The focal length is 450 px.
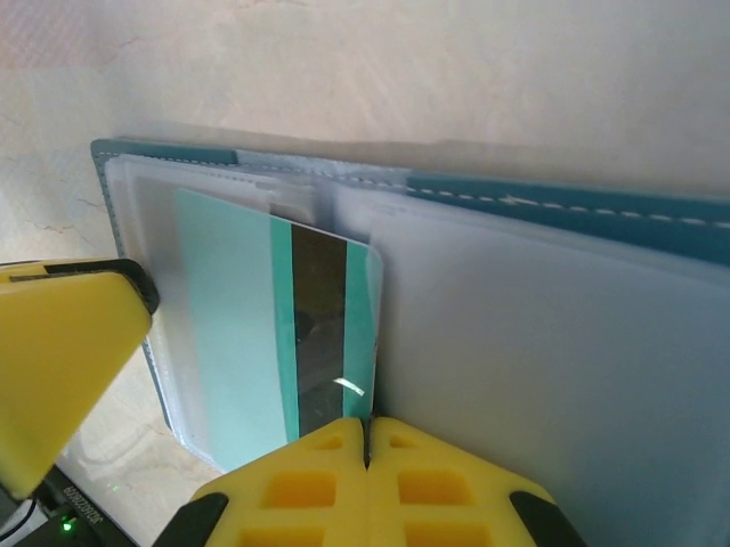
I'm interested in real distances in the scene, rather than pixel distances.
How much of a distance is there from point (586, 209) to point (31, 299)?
0.10 metres

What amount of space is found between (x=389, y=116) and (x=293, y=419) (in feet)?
0.23

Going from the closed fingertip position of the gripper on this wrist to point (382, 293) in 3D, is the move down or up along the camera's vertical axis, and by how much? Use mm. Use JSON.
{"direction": "up", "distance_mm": 32}

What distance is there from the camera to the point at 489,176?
2.65 inches

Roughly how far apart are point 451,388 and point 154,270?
0.09 m

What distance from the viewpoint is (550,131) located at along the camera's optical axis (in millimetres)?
60

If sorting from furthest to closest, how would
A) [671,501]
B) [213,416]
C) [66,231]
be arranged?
[66,231] > [213,416] > [671,501]

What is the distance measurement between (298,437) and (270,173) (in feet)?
0.20

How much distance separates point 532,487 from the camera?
0.201ft

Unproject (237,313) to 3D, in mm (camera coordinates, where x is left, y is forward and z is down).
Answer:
(28, 104, 9)

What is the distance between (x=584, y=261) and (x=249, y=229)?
0.204 ft

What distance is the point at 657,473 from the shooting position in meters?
0.06

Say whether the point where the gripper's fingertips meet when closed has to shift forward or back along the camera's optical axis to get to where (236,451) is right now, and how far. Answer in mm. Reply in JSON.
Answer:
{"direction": "forward", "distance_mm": 36}

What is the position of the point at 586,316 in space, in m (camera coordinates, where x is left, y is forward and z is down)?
(-0.031, 0.062, 0.006)

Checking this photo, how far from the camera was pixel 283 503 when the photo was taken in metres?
0.07

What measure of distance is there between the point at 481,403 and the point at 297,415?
0.05 meters

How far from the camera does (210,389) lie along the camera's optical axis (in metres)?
0.12

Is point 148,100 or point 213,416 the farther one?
point 213,416

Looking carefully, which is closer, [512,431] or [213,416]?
[512,431]

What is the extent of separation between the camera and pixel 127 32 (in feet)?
0.34

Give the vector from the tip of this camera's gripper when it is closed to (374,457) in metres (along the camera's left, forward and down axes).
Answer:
(-0.001, -0.021, -0.006)

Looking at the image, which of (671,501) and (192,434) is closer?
(671,501)

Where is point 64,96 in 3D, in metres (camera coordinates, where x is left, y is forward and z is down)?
(0.086, 0.130, -0.052)

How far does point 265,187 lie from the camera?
0.09 m

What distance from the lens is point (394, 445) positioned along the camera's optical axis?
7.9cm

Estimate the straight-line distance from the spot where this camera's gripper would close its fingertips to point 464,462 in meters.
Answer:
0.03

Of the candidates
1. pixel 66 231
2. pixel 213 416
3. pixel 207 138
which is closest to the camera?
pixel 207 138
